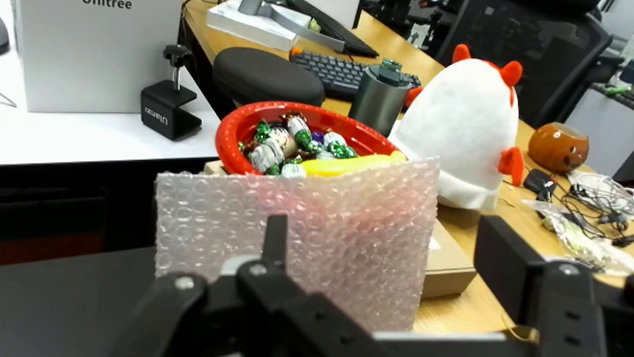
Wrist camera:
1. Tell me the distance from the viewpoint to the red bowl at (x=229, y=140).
I'd say 31.8 centimetres.
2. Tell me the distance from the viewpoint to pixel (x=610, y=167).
I'd say 271.2 centimetres.
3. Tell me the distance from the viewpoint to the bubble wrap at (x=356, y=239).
I'd say 29.5 centimetres.
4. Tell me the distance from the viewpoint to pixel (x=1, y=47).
I'd say 83.4 centimetres.
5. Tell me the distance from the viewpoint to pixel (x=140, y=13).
I'd say 73.2 centimetres.
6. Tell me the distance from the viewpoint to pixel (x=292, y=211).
I'd say 26.9 centimetres.
